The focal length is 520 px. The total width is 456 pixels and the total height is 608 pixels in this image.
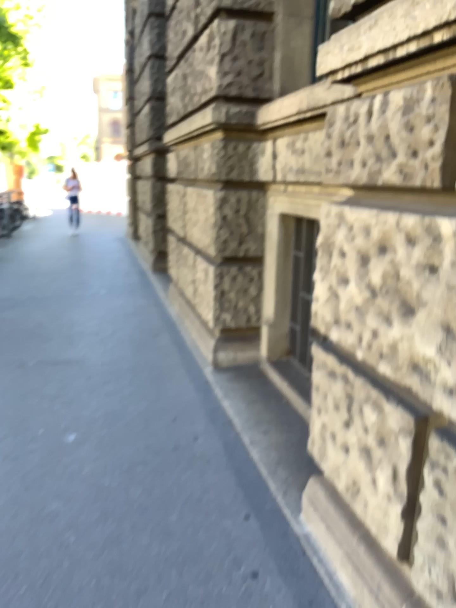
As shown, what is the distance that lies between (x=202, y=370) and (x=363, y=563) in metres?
2.22

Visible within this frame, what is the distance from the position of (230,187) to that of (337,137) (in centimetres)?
181

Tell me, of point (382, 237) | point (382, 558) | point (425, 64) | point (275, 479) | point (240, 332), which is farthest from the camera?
point (240, 332)

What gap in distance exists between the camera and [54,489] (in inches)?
91.0

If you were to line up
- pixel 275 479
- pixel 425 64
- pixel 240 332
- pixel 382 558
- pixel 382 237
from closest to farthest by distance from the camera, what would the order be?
pixel 425 64 < pixel 382 237 < pixel 382 558 < pixel 275 479 < pixel 240 332

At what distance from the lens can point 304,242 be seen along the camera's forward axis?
327 centimetres

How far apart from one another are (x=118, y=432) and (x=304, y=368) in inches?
48.0

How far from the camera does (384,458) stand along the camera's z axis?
145 cm

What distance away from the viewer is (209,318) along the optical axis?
3.74 m

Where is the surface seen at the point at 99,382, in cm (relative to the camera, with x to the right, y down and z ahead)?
(-88, 54, 351)

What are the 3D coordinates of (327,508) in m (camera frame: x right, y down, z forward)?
(0.35, 0.73, 1.83)

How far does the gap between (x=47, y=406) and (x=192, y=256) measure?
1.64 metres

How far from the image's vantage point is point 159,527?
2061 millimetres

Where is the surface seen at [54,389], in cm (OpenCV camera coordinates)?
(-114, 57, 339)

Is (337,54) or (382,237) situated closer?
(382,237)

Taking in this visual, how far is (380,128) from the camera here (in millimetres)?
1388

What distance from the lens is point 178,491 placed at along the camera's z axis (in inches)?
90.2

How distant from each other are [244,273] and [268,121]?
1029 millimetres

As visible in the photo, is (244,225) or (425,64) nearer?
(425,64)

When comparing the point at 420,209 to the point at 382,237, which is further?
the point at 382,237

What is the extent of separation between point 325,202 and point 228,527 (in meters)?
1.53

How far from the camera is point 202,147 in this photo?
3797 millimetres

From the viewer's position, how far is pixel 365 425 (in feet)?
5.04
